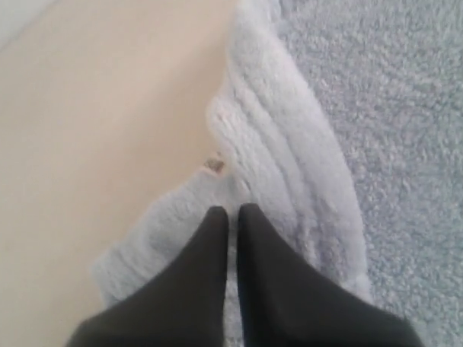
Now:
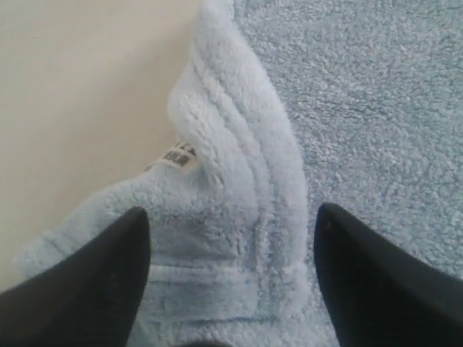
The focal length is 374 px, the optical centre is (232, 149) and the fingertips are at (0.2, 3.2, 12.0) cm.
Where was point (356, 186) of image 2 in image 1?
[428, 195]
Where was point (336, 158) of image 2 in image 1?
[403, 164]
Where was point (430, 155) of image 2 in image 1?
out of view
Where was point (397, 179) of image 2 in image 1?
out of view
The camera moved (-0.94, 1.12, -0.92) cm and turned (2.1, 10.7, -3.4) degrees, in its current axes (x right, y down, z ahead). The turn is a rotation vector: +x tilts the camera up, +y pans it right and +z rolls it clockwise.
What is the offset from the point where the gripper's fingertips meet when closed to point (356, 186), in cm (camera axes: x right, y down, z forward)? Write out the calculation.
Match in image 1: (428, 195)
Lens distortion: small
Without the rotation = (428, 195) rotated by (-2.1, -10.7, 3.4) degrees = (344, 214)
Disparity in y = 214 - 186 = 28 px
Pixels from centre = 214 - 149 = 65 px
Depth = (focal length × move down - pixels from centre × move ahead) / disparity = (374 × 1.12 - 65 × (-0.92)) / 28 = (418.88 - (-59.8)) / 28 = 478.68 / 28 = 17.1 cm
Right of the camera = (x - centre x) × depth / focal length = (356 - 232) × 17.1 / 374 = 5.7 cm
Down from the camera = (y - centre y) × depth / focal length = (186 - 149) × 17.1 / 374 = 1.7 cm
Offset = (right, down, depth) - fingertips = (5.7, 1.7, 17.1) - (0.2, 3.2, 12.0) = (5.5, -1.5, 5.1) cm
Between the fingers? no
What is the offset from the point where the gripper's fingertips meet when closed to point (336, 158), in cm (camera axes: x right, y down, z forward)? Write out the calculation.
Match in image 1: (403, 164)
Lens distortion: small
Without the rotation = (403, 164) rotated by (-2.1, -10.7, 3.4) degrees = (323, 184)
Disparity in y = 184 - 158 = 26 px
Pixels from centre = 184 - 149 = 35 px
Depth = (focal length × move down - pixels from centre × move ahead) / disparity = (374 × 1.12 - 35 × (-0.92)) / 26 = (418.88 - (-32.2)) / 26 = 451.08 / 26 = 17.3 cm
Right of the camera = (x - centre x) × depth / focal length = (336 - 232) × 17.3 / 374 = 4.8 cm
Down from the camera = (y - centre y) × depth / focal length = (158 - 149) × 17.3 / 374 = 0.4 cm
Offset = (right, down, depth) - fingertips = (4.8, 0.4, 17.3) - (0.2, 3.2, 12.0) = (4.6, -2.8, 5.3) cm
Between the fingers? no
